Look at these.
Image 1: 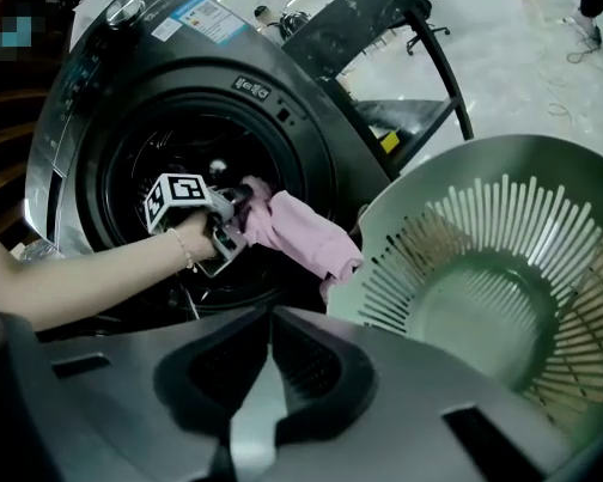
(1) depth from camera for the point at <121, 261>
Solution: 5.9 inches
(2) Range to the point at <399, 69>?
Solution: 58.0 inches
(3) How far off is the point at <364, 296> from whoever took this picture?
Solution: 10.4 inches
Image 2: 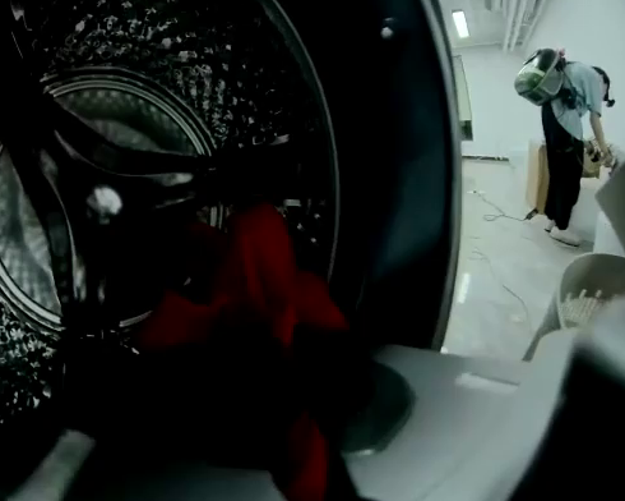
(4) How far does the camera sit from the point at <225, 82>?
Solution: 8.3 inches
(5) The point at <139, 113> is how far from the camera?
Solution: 9.4 inches
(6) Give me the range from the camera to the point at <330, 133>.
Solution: 5.4 inches
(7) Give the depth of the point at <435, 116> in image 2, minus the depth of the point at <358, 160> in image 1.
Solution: -9.5 inches
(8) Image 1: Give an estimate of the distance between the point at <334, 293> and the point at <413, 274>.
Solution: 8.2 inches
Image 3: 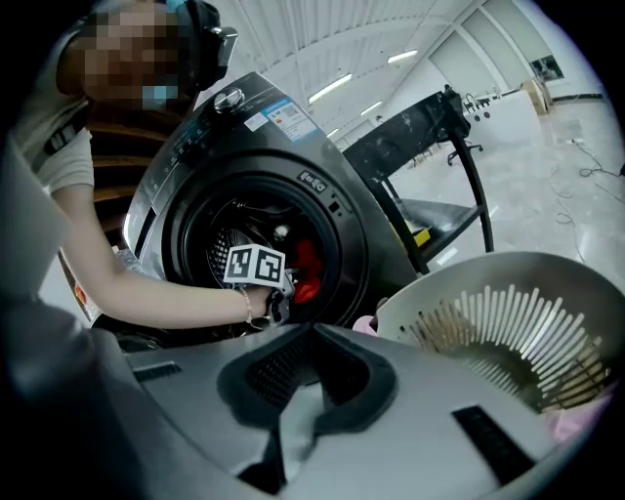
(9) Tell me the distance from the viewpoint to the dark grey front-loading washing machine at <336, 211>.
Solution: 11.4 inches
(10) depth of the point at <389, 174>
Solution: 15.7 inches
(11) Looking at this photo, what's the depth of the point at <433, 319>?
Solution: 8.1 inches
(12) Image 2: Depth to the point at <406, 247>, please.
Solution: 5.1 inches
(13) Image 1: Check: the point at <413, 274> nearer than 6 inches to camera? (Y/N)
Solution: N
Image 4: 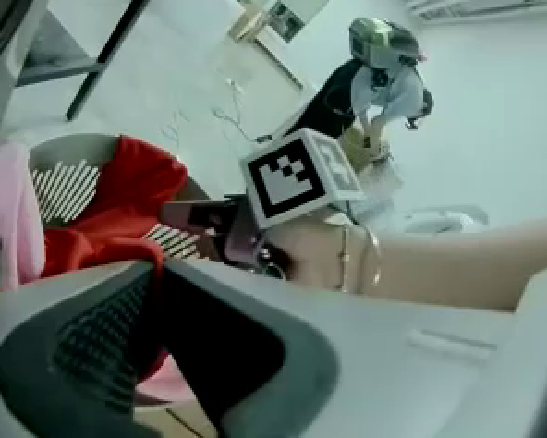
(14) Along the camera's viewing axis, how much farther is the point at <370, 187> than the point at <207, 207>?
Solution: 72.1 inches
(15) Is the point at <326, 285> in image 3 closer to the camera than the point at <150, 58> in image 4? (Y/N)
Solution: Y
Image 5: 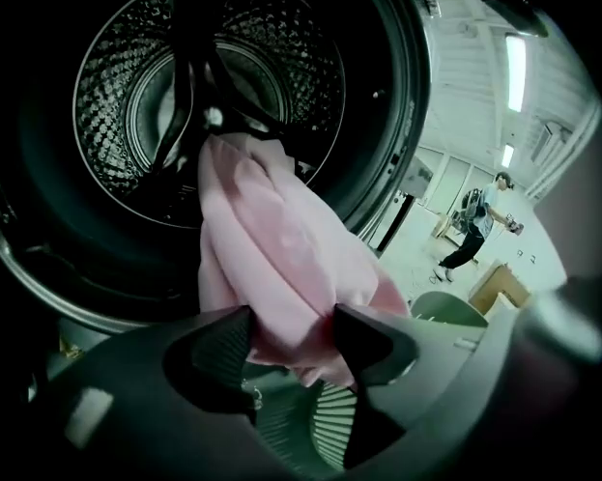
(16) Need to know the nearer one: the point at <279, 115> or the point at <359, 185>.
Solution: the point at <359, 185>
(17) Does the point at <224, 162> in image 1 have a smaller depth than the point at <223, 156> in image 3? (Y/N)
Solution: N
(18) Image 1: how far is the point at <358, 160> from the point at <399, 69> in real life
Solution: 94.2 inches
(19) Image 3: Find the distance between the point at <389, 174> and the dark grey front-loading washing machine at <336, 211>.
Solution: 10.6 inches
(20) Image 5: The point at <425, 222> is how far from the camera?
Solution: 83.5 inches
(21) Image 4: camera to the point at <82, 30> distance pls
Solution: 44.8 inches
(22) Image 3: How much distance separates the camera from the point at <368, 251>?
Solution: 12.4 inches
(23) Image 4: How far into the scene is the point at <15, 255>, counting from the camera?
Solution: 8.3 inches
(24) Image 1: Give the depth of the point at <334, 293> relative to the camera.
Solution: 8.8 inches
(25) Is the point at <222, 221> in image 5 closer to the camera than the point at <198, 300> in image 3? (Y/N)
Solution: Y
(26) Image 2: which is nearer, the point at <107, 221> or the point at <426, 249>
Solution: the point at <426, 249>
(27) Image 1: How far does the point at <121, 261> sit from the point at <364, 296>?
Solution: 12.8 inches
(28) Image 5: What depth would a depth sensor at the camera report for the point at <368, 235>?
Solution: 9.8 inches
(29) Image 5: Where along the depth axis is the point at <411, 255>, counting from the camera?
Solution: 67.2 inches
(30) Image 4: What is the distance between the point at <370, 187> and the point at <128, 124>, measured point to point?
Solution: 66.2 inches
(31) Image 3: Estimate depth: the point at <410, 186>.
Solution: 82.0 inches
